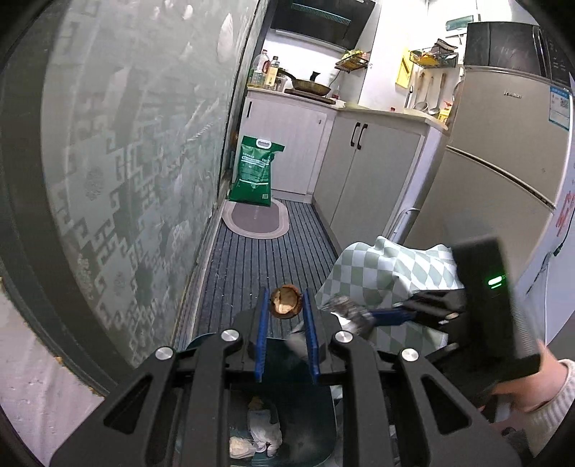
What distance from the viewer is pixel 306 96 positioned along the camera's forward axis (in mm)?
1190

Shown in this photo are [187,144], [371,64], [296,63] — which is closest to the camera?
[187,144]

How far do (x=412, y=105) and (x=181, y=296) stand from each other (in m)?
1.71

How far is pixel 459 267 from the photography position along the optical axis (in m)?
0.07

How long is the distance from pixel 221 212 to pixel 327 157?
2.470 ft

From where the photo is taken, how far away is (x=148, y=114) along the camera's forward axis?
19.0cm

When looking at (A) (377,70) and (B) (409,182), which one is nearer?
(B) (409,182)

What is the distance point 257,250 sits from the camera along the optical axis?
100.0cm

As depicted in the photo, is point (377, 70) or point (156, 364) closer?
point (156, 364)

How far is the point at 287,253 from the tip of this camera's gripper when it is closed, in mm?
914

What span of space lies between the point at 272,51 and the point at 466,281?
77.56 inches

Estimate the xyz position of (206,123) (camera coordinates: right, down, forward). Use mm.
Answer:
(-202, -295, 486)

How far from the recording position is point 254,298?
30.08 inches

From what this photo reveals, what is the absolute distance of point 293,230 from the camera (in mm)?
1231

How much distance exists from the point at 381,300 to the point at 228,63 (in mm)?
727

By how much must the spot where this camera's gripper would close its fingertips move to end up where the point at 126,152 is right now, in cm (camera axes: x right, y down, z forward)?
(-16.2, -12.2, 4.0)

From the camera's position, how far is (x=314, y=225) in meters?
1.35

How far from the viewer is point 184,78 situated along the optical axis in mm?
251

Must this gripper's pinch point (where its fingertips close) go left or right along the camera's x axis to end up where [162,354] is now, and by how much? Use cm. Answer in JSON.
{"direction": "left", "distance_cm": 4.4}

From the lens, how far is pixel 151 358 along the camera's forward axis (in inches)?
2.35

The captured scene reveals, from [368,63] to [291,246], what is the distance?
1315 mm

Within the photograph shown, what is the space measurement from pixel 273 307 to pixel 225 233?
0.98 m

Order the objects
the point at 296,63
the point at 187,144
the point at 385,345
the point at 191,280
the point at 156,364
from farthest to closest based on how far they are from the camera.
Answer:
the point at 296,63, the point at 191,280, the point at 187,144, the point at 385,345, the point at 156,364

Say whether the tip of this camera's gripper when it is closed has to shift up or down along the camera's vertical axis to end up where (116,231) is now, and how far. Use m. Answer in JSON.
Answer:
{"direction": "up", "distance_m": 0.042}

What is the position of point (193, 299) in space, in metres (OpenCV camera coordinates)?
(-0.265, 0.176, 0.580)

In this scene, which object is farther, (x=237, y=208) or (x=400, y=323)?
(x=237, y=208)

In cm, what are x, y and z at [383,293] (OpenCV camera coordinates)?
(13.9, 7.8, 28.3)
